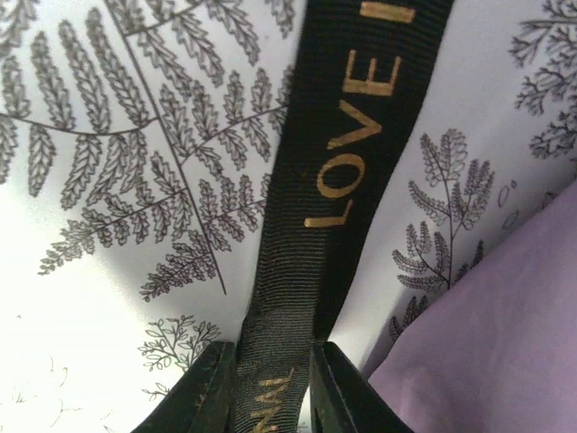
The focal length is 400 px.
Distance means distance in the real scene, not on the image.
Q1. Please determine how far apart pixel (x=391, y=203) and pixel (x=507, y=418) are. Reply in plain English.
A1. Just about 4.4 cm.

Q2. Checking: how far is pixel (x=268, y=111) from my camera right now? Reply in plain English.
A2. It's 6.5 cm away.

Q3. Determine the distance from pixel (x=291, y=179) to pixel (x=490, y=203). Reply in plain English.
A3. Straight line: 5.3 cm.

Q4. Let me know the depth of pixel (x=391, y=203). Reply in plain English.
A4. Pixel (x=391, y=203) sits about 8.6 cm away.

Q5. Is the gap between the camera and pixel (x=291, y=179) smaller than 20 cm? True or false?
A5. True

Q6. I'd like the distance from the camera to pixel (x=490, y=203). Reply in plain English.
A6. Depth: 9.7 cm.

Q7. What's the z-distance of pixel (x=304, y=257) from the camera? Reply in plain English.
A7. Somewhere near 8.6 cm.

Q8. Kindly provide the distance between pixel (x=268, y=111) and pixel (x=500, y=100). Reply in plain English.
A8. They're about 4.8 cm apart.

